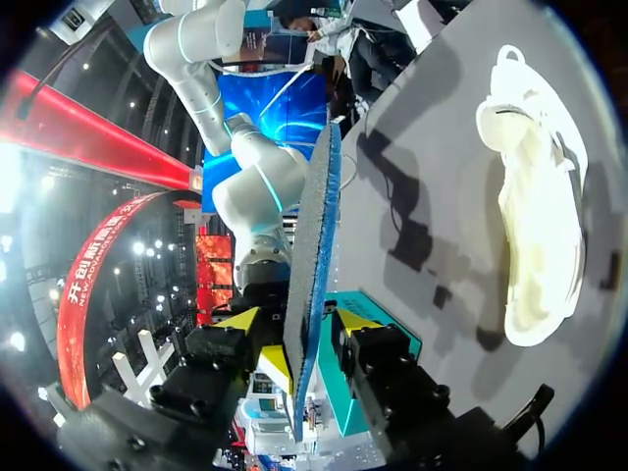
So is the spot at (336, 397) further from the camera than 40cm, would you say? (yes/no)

yes

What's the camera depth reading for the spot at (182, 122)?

The camera is 508.9cm from the spot at (182, 122).

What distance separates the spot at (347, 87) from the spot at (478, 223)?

That's roughly 324.7cm.

